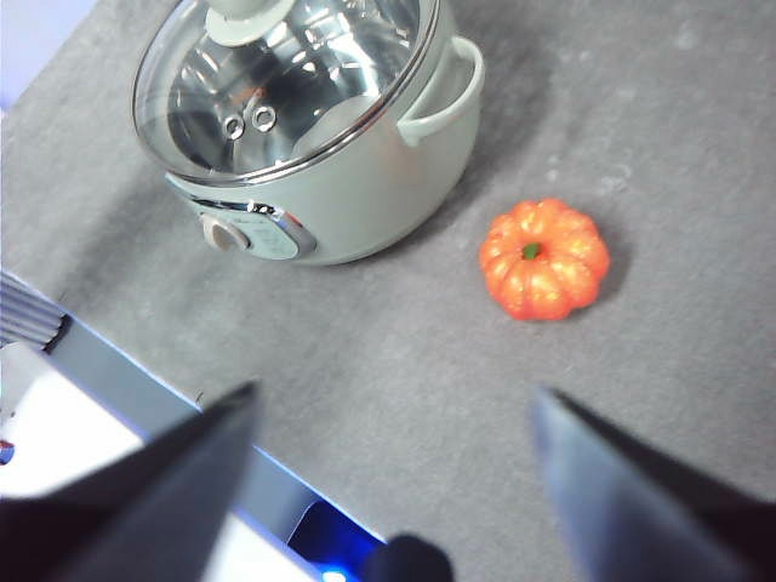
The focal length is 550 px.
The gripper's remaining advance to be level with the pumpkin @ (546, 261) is 21.2 centimetres.
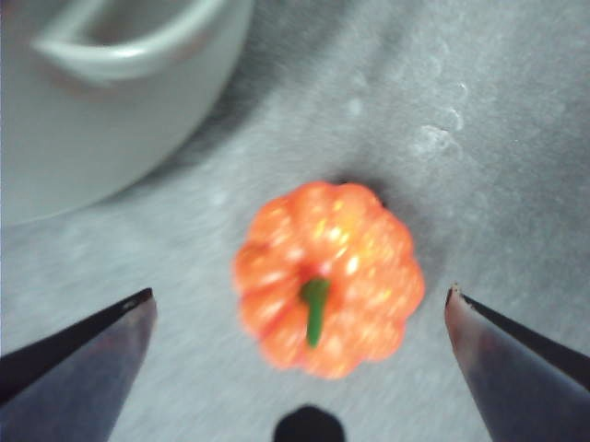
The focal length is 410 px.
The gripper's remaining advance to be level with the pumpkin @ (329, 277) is 3.1 centimetres.
